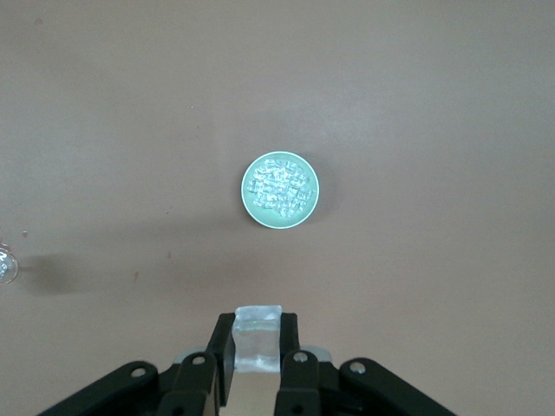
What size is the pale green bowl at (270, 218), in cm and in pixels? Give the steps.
Real size ≈ 13.4 cm
Edges: (241, 189), (318, 189)
Size in pixels = 318 - 241 = 77 px
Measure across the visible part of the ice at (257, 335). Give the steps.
Real size ≈ 3.0 cm
Edges: (257, 306), (257, 372)
Size in pixels = 372 - 306 = 66 px
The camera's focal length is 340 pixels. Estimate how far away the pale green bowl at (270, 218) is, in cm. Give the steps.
Depth = focal length × real size / size in pixels = 340 × 13.4 / 77 = 59.2 cm
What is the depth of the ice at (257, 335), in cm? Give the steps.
Depth = focal length × real size / size in pixels = 340 × 3.0 / 66 = 15.5 cm
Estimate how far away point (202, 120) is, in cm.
61.2
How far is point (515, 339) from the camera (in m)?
0.675
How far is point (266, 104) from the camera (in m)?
0.608
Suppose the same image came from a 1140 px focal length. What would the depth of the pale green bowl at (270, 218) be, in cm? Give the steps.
Depth = focal length × real size / size in pixels = 1140 × 13.4 / 77 = 198.4 cm
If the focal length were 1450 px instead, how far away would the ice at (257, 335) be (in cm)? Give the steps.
Depth = focal length × real size / size in pixels = 1450 × 3.0 / 66 = 65.9 cm
